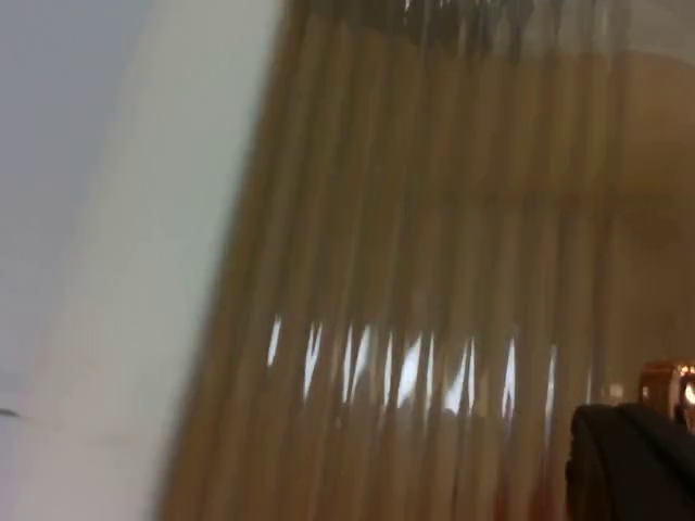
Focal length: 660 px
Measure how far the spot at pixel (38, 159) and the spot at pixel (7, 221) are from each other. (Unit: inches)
1.4 inches.
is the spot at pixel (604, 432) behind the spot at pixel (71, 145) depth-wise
No.
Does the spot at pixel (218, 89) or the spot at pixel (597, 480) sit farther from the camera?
The spot at pixel (218, 89).
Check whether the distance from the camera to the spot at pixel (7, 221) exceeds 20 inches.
No.
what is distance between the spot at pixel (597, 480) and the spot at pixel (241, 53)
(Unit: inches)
11.5 inches.
